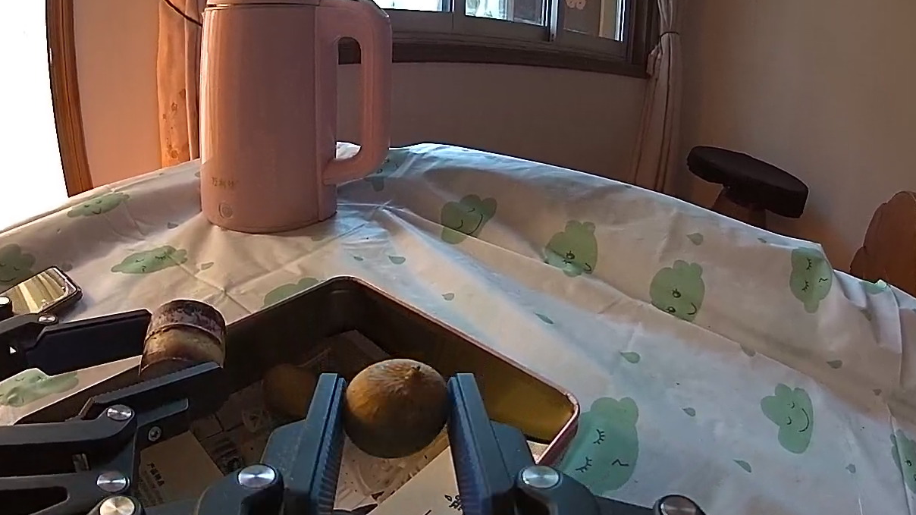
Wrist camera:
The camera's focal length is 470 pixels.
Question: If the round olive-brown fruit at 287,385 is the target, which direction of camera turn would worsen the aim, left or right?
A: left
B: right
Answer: B

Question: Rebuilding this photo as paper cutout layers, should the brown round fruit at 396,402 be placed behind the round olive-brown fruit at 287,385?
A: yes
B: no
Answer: B

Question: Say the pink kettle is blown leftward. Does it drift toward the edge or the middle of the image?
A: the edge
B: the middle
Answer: A

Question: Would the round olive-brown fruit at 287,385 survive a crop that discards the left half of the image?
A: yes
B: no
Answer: B

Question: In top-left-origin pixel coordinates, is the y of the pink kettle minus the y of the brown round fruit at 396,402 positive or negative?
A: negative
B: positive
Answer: A

